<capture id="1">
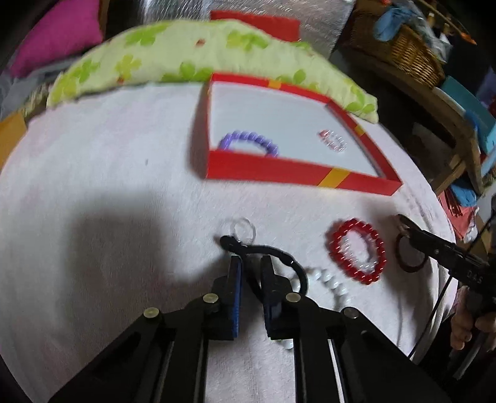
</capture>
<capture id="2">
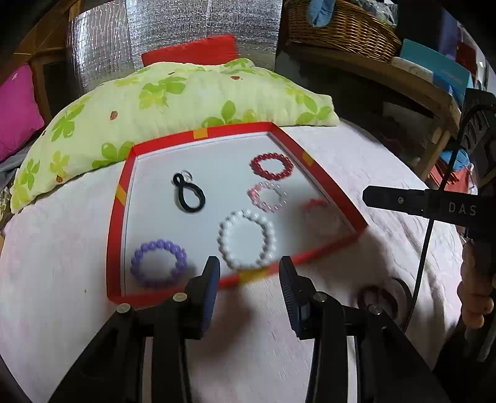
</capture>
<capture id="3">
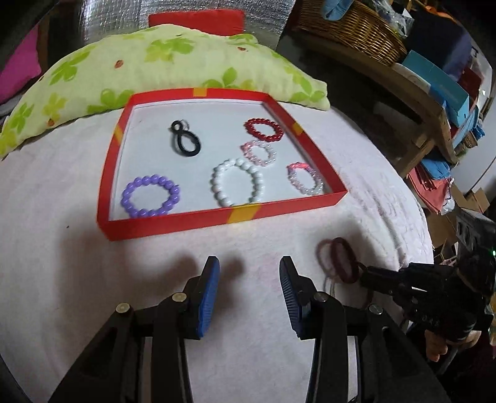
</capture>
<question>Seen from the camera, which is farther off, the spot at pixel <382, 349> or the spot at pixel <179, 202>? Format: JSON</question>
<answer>{"value": "spot at pixel <179, 202>"}</answer>
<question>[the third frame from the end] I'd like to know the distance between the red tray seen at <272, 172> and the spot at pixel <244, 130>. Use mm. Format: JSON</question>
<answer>{"value_mm": 85}</answer>
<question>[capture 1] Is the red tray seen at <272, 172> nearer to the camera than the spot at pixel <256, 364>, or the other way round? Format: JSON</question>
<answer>{"value": "spot at pixel <256, 364>"}</answer>
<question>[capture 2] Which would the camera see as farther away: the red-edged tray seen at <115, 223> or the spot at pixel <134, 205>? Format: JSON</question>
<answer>{"value": "spot at pixel <134, 205>"}</answer>
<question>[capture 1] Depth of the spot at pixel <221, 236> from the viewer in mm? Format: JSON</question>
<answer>{"value_mm": 137}</answer>
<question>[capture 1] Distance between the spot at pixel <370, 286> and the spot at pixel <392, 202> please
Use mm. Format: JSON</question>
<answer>{"value_mm": 153}</answer>
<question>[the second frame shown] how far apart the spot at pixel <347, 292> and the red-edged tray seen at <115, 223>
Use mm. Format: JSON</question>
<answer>{"value_mm": 255}</answer>
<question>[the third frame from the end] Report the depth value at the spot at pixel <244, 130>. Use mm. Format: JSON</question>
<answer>{"value_mm": 214}</answer>
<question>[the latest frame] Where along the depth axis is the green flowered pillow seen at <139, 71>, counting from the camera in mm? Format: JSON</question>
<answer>{"value_mm": 228}</answer>
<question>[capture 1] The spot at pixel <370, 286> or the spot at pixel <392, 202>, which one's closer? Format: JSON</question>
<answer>{"value": "spot at pixel <370, 286>"}</answer>
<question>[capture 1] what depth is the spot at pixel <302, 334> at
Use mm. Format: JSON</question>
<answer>{"value_mm": 49}</answer>
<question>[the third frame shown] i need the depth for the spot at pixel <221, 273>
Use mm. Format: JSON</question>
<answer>{"value_mm": 152}</answer>
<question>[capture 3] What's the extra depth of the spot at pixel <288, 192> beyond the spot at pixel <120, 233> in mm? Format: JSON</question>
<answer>{"value_mm": 88}</answer>
